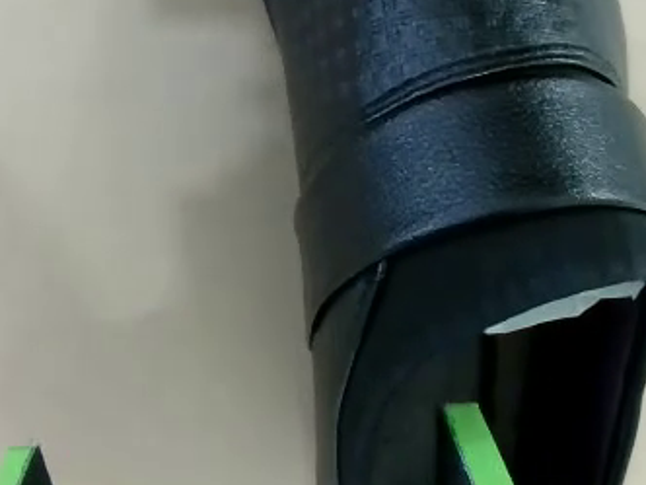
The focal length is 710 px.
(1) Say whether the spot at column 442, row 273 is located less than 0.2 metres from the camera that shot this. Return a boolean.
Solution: true
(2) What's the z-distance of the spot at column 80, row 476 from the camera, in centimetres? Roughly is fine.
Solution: about 21 centimetres
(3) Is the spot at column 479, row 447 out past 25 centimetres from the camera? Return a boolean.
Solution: false
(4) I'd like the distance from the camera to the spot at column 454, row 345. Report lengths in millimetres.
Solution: about 106 millimetres
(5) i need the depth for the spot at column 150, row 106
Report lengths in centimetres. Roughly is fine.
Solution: about 18 centimetres
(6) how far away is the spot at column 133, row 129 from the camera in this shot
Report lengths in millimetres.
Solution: about 180 millimetres
